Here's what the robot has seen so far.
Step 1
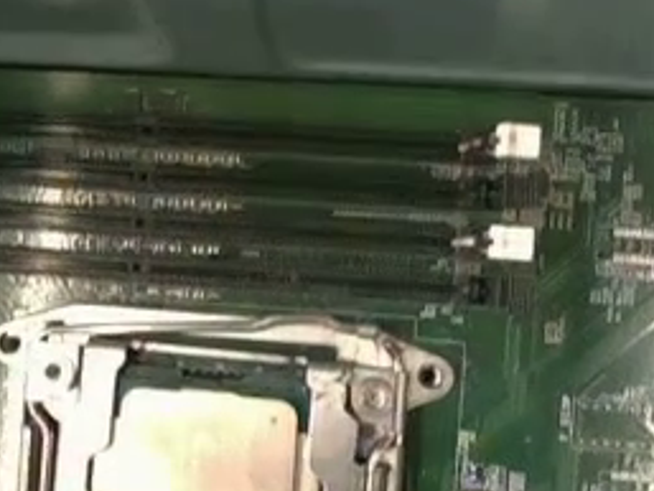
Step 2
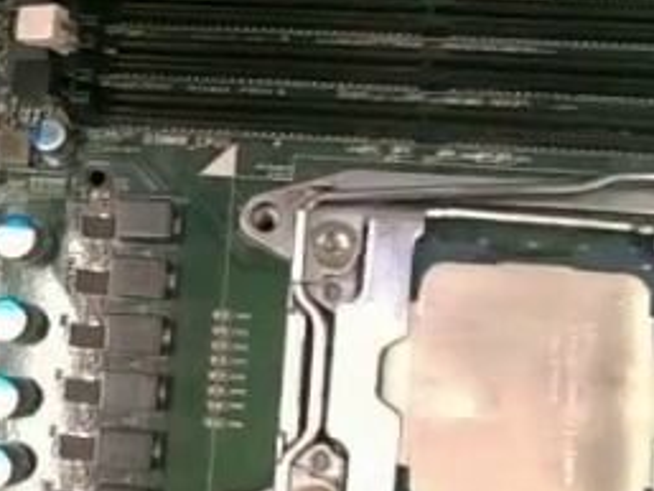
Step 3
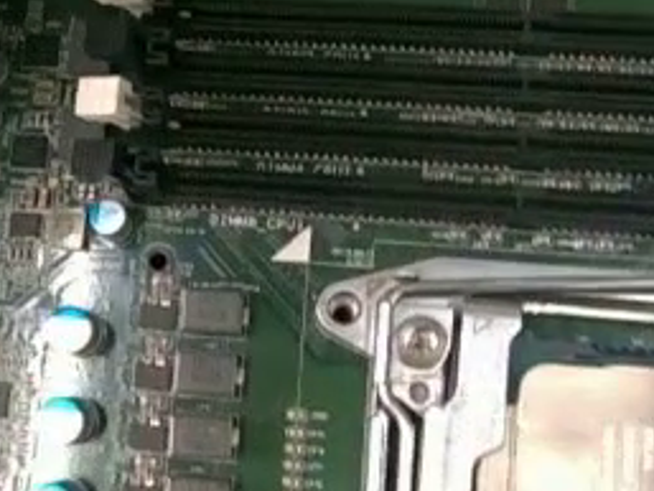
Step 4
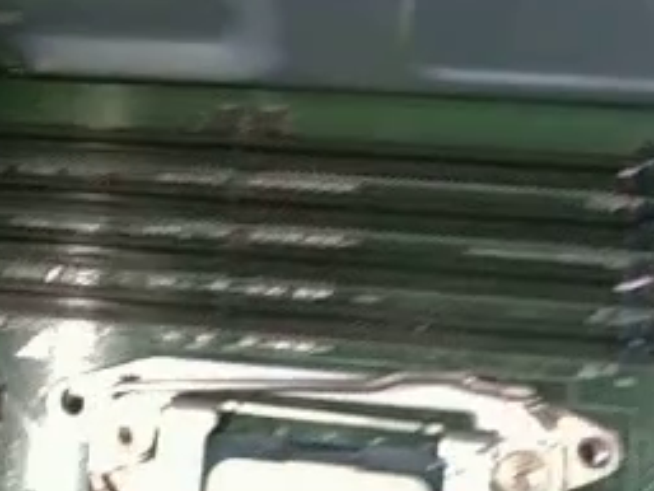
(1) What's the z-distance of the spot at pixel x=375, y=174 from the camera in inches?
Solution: 7.6 inches
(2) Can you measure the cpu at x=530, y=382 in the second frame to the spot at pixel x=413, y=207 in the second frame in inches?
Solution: 1.4 inches
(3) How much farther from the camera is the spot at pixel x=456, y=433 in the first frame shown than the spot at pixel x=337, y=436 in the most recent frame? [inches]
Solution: 1.7 inches
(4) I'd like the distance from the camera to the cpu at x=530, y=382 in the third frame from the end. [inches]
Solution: 7.0 inches
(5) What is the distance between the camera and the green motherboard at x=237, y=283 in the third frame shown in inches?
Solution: 6.9 inches
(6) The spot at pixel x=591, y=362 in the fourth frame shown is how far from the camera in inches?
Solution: 7.3 inches
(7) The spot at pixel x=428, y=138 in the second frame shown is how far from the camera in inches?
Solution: 7.5 inches
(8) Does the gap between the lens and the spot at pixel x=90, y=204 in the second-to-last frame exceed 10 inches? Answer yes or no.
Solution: no
